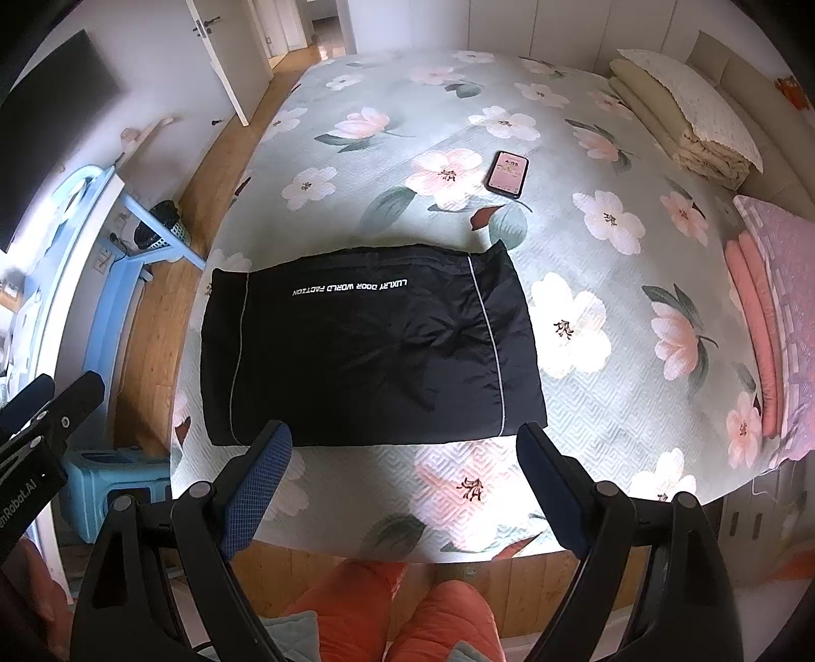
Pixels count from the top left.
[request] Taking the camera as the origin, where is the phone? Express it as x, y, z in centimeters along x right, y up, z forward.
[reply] (23.6, 38.3, 62.3)
